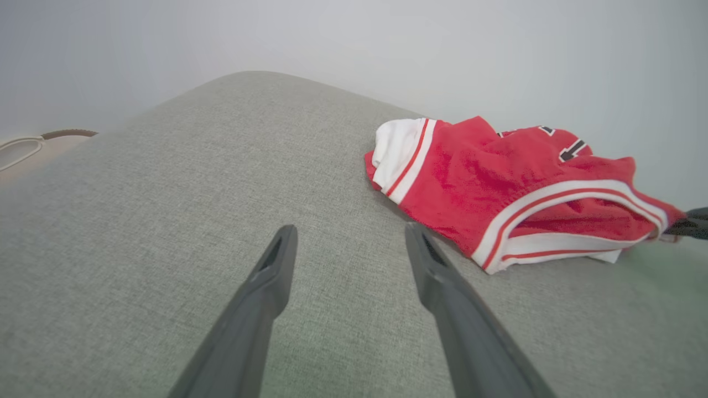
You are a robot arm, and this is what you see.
Between the surface at x=385, y=184 and the surface at x=627, y=129, the one closer to the camera is the surface at x=385, y=184.
The range from the camera to the surface at x=134, y=364 is 13.5 cm.
The estimated distance from the surface at x=421, y=109 to the surface at x=442, y=91 is 5.1 cm.
Measured from the camera, the surface at x=282, y=83 is 42.0 cm away.
The surface at x=389, y=72 appears at a camera distance of 54.1 cm.
From where the picture was taken, the surface at x=421, y=109 is about 56.5 cm away.
The distance separating the surface at x=385, y=184 and the surface at x=627, y=129 is roughly 58.3 cm.
